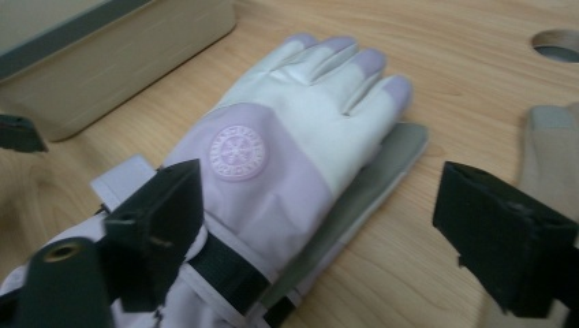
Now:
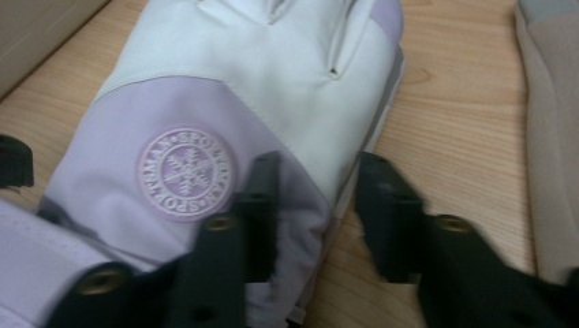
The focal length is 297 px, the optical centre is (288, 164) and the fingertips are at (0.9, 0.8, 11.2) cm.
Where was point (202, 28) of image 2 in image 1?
[269, 83]
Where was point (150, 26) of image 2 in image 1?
[243, 81]
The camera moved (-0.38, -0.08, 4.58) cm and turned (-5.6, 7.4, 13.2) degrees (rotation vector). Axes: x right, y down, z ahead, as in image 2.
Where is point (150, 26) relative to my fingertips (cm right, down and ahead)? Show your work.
In image 1: (243, 81)
Lens distortion: small
With the camera's turn undone = (243, 81) rotated by (5.6, -7.4, -13.2) degrees = (178, 64)
Disparity in y = 64 - 26 = 38 px
Pixels from centre = 64 - 164 = -100 px
Depth = (focal length * move down - pixels from centre * move ahead) / disparity = (297 * (-0.08) - (-100) * 4.58) / 38 = (-23.76 - (-458)) / 38 = 434.24 / 38 = 11.4 cm
Right of the camera = (x - centre x) * depth / focal length = (150 - 288) * 11.4 / 297 = -5.3 cm
Down from the camera = (y - centre y) * depth / focal length = (26 - 164) * 11.4 / 297 = -5.3 cm
Offset = (right, down, depth) - fingertips = (-5.3, -5.3, 11.4) - (0.9, 0.8, 11.2) = (-6.2, -6.1, 0.2) cm
Between the fingers? no
